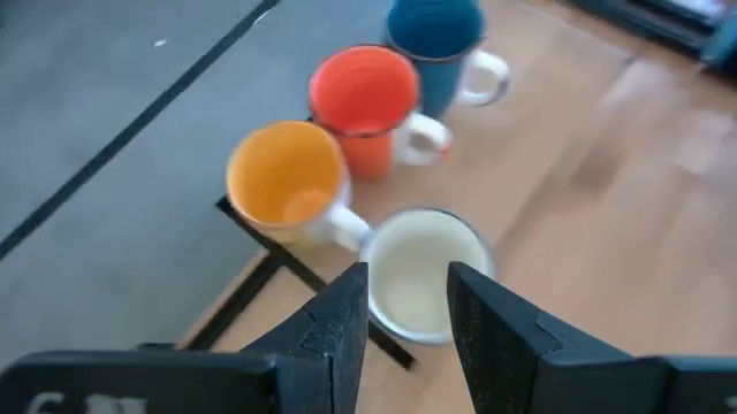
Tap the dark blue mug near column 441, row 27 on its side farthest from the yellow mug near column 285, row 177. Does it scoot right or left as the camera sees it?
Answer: left
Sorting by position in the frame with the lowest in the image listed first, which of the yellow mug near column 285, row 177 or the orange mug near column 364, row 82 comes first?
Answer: the yellow mug
